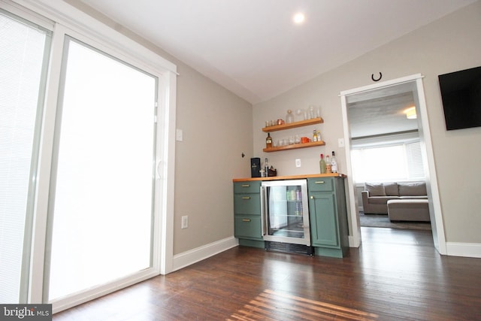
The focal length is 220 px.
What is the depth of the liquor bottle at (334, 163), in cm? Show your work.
Endpoints: (333, 150), (334, 172)
Real size ≈ 29.3 cm
Apparent size = √((334 - 333)² + (172 - 150)²) = 22 px
Distance from the camera = focal length · real size / apparent size = 220 · 29.3 / 22 = 293.0 cm
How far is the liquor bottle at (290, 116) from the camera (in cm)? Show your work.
Endpoints: (289, 109), (290, 123)
Real size ≈ 21.6 cm
Apparent size = √((290 - 289)² + (123 - 109)²) = 14 px
Distance from the camera = focal length · real size / apparent size = 220 · 21.6 / 14 = 339.4 cm
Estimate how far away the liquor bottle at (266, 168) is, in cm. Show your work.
Endpoints: (266, 157), (266, 177)
Real size ≈ 30.1 cm
Apparent size = 177 - 157 = 20 px
Distance from the camera = focal length · real size / apparent size = 220 · 30.1 / 20 = 331.1 cm
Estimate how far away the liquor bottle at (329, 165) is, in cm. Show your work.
Endpoints: (328, 154), (328, 173)
Real size ≈ 25.6 cm
Apparent size = 173 - 154 = 19 px
Distance from the camera = focal length · real size / apparent size = 220 · 25.6 / 19 = 296.4 cm
